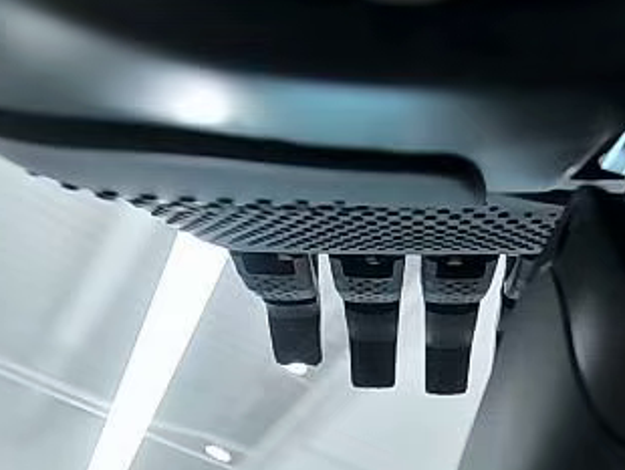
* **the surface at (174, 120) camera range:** 6.3 centimetres.
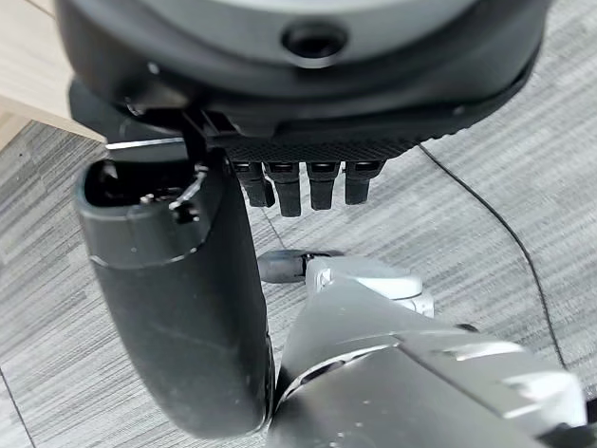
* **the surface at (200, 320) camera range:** 6.5 centimetres.
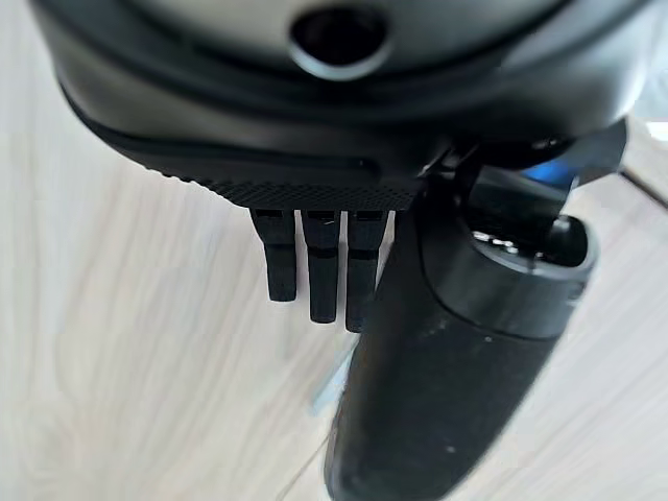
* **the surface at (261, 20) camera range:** 4.0 centimetres.
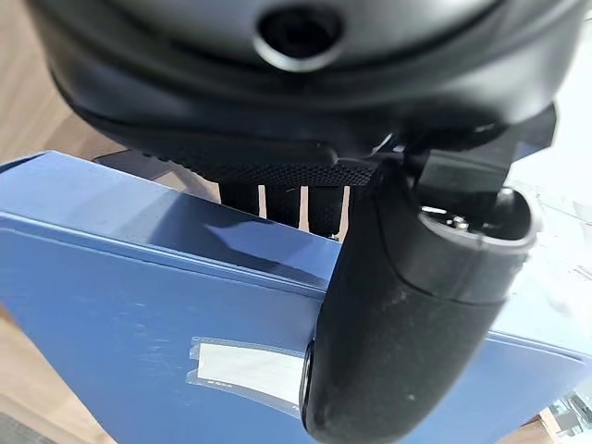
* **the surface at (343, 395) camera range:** 8.0 centimetres.
